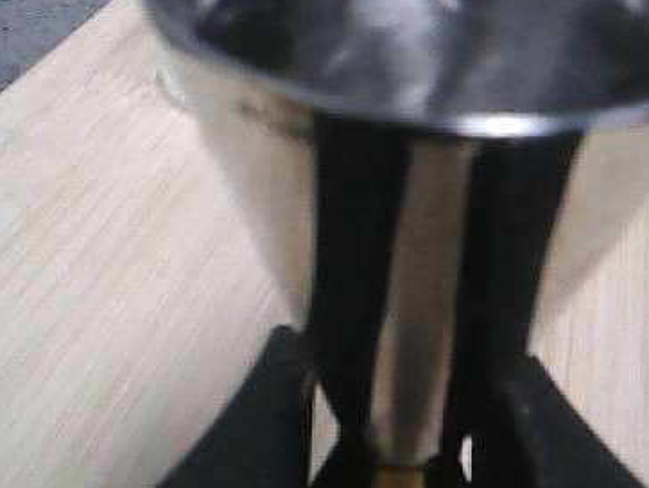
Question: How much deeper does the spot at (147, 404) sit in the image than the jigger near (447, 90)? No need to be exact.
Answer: 9 cm

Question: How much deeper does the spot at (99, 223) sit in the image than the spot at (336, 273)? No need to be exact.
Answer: 15 cm

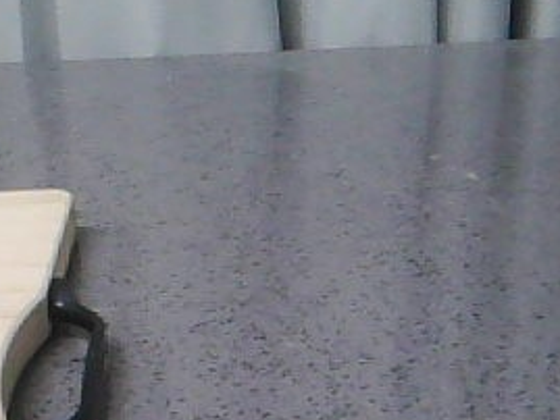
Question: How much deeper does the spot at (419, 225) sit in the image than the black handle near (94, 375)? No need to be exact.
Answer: 13 cm

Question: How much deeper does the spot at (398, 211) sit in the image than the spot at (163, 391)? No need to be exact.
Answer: 14 cm

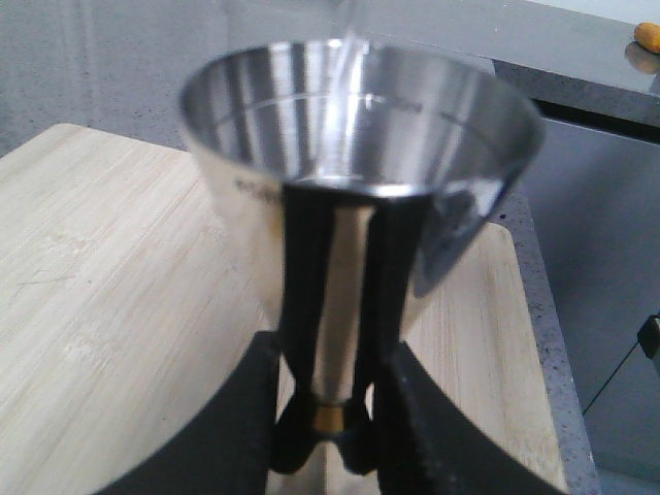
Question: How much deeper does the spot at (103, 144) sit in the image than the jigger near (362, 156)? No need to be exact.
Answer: 19 cm

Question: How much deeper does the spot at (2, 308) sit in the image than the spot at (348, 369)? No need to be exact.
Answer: 11 cm

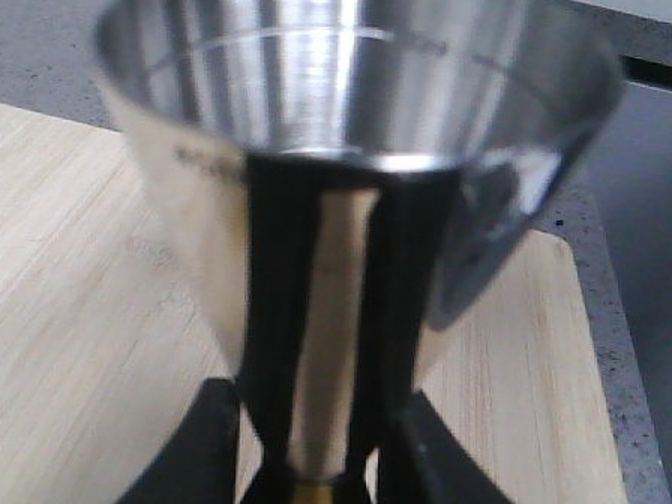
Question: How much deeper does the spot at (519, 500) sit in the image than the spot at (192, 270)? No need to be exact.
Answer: 12 cm

